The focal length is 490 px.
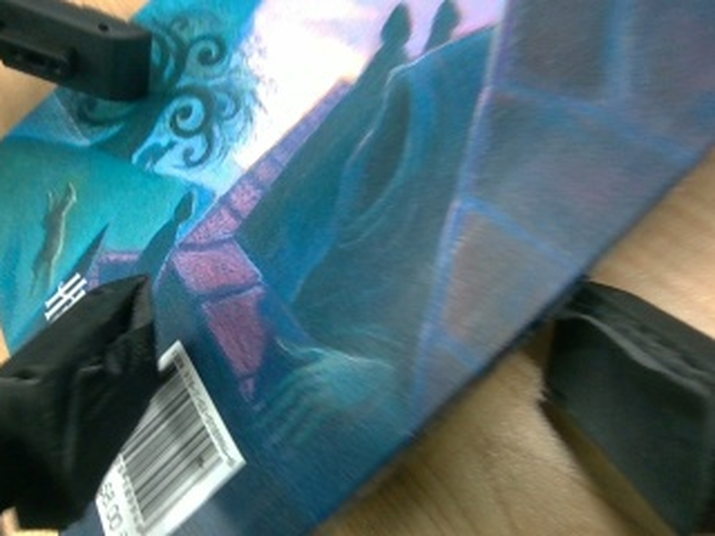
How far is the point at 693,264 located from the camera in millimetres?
110

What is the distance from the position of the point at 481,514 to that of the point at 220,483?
56 millimetres

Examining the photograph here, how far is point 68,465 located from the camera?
0.06 metres

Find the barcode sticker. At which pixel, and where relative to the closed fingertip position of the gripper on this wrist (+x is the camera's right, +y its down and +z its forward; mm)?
(175, 445), offset (-30, 25, -30)

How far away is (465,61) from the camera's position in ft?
0.31

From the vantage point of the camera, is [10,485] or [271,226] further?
[271,226]

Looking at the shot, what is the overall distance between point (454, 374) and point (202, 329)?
4.7 centimetres

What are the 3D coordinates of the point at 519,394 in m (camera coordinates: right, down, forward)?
(0.035, 0.028, 0.110)

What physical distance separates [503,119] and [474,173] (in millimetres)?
11

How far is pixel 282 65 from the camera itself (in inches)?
4.52

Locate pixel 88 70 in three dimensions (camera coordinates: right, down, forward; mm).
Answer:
(-73, -54, 125)

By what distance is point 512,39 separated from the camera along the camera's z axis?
0.09m

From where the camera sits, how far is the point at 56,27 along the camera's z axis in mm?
115

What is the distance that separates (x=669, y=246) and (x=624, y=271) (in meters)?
0.01

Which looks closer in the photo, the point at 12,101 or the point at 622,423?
the point at 622,423

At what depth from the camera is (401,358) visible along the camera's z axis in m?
0.08

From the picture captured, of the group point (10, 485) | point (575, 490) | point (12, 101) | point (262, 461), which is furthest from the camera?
point (12, 101)

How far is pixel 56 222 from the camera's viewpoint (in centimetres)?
14.1
